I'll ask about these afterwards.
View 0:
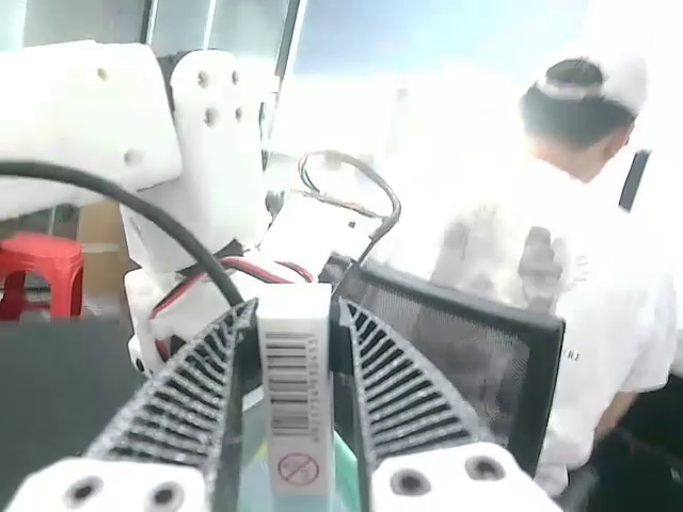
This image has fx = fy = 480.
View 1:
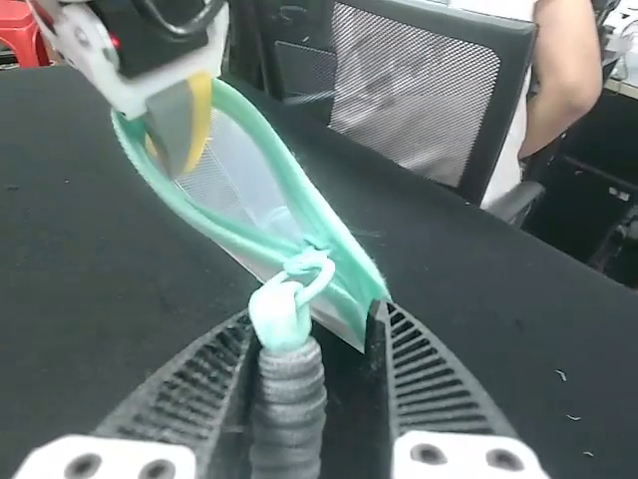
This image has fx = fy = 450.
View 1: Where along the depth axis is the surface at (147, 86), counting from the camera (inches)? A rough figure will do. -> In camera coordinates, the surface at (147, 86) has a depth of 6 inches.
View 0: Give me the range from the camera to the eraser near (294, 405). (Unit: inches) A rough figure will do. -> The range from the camera to the eraser near (294, 405) is 5 inches.
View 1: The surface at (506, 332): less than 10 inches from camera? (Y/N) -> N
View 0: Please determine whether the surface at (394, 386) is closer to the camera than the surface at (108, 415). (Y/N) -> Y
